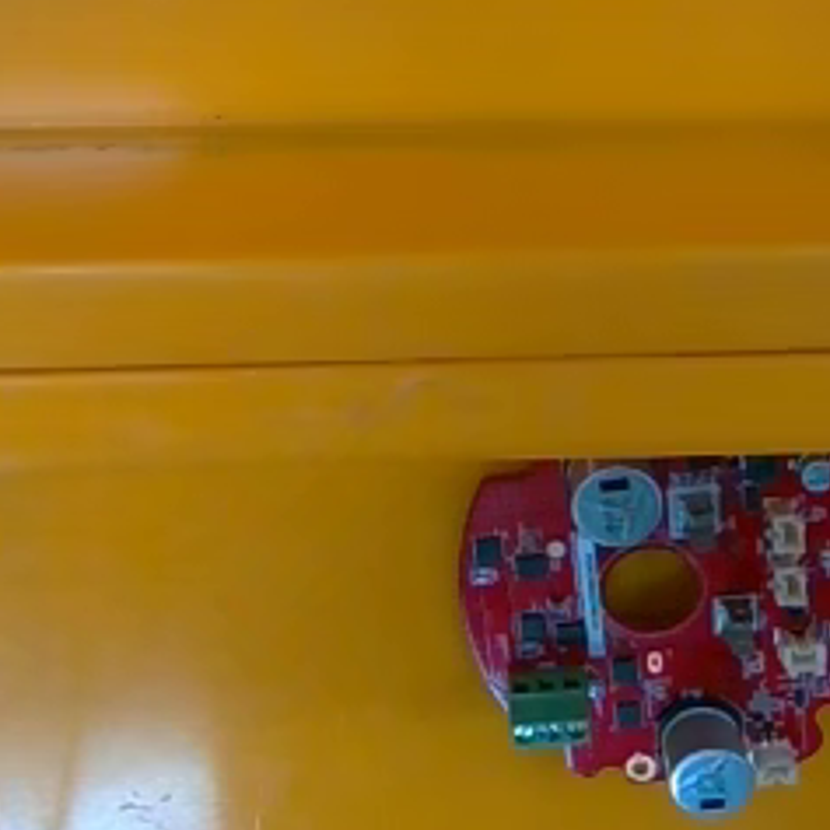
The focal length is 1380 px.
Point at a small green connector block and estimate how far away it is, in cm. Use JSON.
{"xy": [537, 709], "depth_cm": 26.8}
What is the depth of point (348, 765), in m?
0.285
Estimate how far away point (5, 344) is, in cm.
18.4
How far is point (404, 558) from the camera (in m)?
0.269
